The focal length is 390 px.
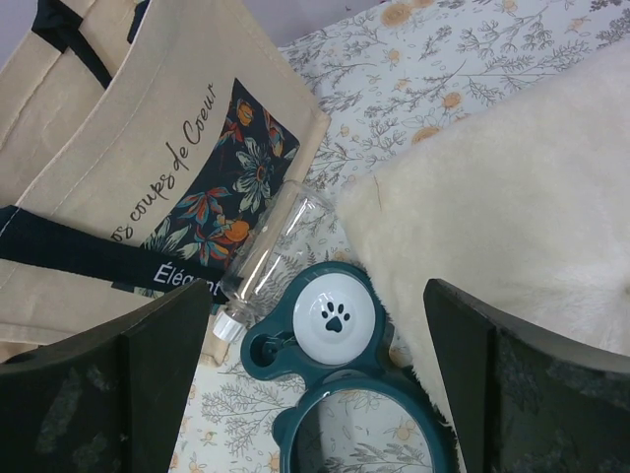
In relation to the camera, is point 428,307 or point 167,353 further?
point 428,307

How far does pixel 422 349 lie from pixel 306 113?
0.983 feet

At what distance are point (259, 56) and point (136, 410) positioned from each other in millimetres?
351

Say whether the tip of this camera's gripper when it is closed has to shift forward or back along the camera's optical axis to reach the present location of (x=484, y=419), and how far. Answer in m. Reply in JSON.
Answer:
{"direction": "back", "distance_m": 0.053}

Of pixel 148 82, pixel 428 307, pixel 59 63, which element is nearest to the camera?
pixel 428 307

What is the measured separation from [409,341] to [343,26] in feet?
1.468

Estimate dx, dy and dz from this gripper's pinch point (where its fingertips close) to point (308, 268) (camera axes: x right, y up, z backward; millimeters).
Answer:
(-9, -10, -260)

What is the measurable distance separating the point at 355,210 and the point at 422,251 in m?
0.083

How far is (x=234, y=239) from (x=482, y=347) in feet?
1.143

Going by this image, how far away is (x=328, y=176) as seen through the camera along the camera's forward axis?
472 millimetres

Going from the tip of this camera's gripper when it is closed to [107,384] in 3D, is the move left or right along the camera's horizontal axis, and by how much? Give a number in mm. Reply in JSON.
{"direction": "left", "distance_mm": 42}

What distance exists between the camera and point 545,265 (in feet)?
0.831

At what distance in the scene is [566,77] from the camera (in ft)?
0.902

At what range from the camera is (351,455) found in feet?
1.205

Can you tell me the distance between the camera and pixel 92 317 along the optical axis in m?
0.337

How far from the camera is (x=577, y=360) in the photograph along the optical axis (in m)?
0.072

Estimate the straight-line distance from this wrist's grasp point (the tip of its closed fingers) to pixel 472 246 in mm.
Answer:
161

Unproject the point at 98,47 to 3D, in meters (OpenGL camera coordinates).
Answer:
(-0.216, 0.189, -0.374)

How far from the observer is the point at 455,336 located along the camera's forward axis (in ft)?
0.387

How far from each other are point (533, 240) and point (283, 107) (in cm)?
28.1

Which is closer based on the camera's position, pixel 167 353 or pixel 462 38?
pixel 167 353

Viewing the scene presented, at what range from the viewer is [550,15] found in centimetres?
42.0

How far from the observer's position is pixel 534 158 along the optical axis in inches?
10.40

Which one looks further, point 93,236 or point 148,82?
point 93,236

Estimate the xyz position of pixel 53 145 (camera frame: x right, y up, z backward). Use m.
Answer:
(-0.260, 0.093, -0.374)

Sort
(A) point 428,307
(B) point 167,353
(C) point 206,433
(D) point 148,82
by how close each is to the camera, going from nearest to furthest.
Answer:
1. (B) point 167,353
2. (A) point 428,307
3. (D) point 148,82
4. (C) point 206,433

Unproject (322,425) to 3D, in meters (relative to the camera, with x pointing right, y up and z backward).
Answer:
(0.003, -0.186, -0.386)
